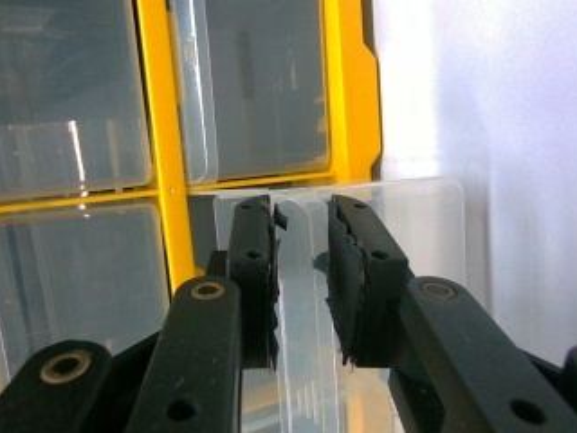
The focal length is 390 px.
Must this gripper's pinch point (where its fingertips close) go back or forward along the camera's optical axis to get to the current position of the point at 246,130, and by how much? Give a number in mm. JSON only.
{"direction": "forward", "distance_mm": 78}

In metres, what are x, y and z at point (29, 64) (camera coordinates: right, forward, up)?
(-0.106, 0.153, 0.062)

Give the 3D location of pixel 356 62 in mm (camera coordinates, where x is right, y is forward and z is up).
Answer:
(34, 204, 79)

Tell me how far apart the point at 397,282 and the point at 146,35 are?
0.503 ft

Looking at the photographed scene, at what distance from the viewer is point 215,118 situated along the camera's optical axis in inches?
7.21

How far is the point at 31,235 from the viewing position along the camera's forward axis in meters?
0.16

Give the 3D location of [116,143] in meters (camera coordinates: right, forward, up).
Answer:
(-0.077, 0.170, 0.033)

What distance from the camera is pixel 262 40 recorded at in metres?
0.19

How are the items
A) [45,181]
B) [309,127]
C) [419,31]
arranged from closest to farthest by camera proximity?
[45,181]
[419,31]
[309,127]

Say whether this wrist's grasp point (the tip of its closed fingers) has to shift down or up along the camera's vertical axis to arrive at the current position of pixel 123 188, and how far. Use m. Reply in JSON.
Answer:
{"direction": "up", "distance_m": 0.020}

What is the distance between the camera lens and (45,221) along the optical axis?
0.16 metres

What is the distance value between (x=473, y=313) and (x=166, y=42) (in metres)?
0.16

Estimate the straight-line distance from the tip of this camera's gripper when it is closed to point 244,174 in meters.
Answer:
0.09

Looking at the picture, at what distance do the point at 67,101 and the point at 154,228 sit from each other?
66 millimetres

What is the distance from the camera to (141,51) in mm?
171

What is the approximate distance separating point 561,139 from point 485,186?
0.03 metres

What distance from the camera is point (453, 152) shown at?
0.18 metres

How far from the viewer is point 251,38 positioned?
0.19m

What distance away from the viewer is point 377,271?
0.244 feet

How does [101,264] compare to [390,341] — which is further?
[101,264]

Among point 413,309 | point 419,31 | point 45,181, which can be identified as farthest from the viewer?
point 419,31

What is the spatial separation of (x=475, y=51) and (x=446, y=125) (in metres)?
0.03

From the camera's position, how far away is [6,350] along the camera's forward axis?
0.504 feet

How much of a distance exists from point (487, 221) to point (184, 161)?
134 mm

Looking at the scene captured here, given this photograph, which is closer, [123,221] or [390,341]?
[390,341]

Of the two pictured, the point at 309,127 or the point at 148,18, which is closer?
the point at 148,18

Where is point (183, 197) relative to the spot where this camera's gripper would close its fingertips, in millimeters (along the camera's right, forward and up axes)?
(-52, 67, 16)
